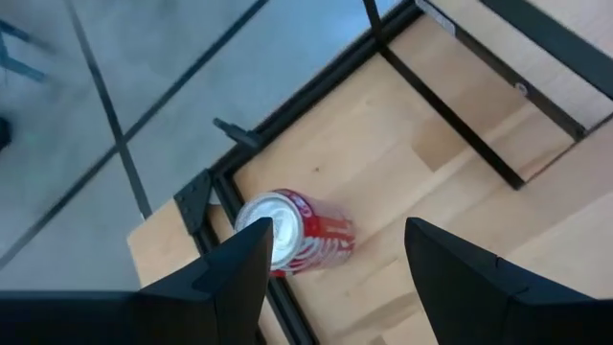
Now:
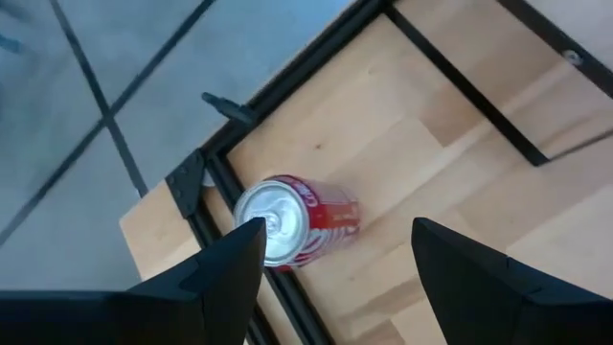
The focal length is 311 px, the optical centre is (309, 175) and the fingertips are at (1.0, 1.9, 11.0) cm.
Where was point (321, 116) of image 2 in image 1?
[321, 142]
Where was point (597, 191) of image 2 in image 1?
[570, 212]
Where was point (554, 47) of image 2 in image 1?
[509, 81]
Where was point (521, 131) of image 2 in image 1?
[502, 158]
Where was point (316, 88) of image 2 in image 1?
[318, 116]
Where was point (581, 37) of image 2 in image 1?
[527, 73]
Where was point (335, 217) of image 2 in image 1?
[328, 228]
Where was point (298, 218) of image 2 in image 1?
[294, 227]
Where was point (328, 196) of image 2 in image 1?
[322, 210]
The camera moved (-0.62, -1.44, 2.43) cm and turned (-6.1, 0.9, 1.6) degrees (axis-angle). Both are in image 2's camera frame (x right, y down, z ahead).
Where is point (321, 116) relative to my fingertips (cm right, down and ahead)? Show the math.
Same point in image 1: (321, 142)
Lens distortion: small
With the camera's turn undone = (321, 142) rotated by (6.1, -0.9, -1.6) degrees = (315, 108)
Disparity in y = 108 − 116 = -8 px, too small to triangulate
Depth by eye ≈ 33.5 cm
Right of the camera = (x − centre x) × depth / focal length = (321 − 309) × 33.5 / 311 = 1.3 cm
Down from the camera = (y − centre y) × depth / focal length = (116 − 175) × 33.5 / 311 = -6.4 cm
Offset = (right, down, depth) − fingertips = (1.3, -6.4, 33.5) − (1.0, 1.9, 11.0) = (0.3, -8.3, 22.5) cm
Between the fingers? no
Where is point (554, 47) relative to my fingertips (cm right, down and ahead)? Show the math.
Same point in image 1: (509, 81)
Lens distortion: small
With the camera's turn undone = (509, 81) rotated by (6.1, -0.9, -1.6) degrees = (507, 39)
Disparity in x = 507 − 554 = -47 px
Pixels from centre = 507 − 309 = 198 px
Depth = (focal length × move right − pixels from centre × move ahead) / disparity = (311 × (-0.62) − 198 × 2.43) / (-47) = (-192.82 − 481.14) / (-47) = -673.96 / (-47) = 14.3 cm
Right of the camera ≈ 11.4 cm
Down from the camera ≈ -6.0 cm
Offset = (right, down, depth) − fingertips = (11.4, -6.0, 14.3) − (1.0, 1.9, 11.0) = (10.4, -7.9, 3.3) cm
Between the fingers? no
